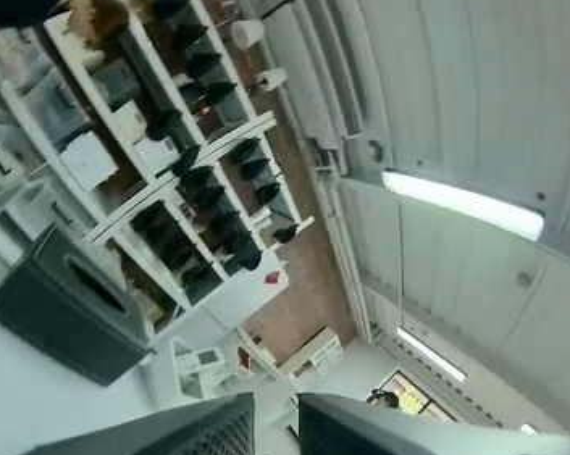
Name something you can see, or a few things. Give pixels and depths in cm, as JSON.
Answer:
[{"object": "box", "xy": [75, 302], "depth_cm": 22.2}]

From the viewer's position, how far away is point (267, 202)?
2101 mm

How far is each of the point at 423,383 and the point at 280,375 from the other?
3224mm

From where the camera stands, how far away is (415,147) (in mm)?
2093

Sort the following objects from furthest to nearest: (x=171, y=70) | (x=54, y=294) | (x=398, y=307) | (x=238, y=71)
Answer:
(x=398, y=307), (x=238, y=71), (x=171, y=70), (x=54, y=294)

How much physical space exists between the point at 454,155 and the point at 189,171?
2.084 meters

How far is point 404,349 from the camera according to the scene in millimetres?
4575

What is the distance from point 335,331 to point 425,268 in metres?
2.615

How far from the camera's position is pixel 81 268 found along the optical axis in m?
0.284

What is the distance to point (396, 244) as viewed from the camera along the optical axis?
3099 millimetres

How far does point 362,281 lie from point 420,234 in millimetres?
1710

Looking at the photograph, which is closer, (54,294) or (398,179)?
(54,294)

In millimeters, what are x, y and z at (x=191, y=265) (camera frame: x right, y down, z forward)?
(-822, 317, 2022)

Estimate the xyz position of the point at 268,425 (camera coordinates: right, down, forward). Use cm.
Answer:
(-30.2, 397.5, 390.3)

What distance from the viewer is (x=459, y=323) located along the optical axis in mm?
2680

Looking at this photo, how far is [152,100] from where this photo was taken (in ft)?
6.485

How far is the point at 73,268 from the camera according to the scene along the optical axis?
266 mm

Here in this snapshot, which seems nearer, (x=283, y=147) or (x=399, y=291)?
(x=283, y=147)
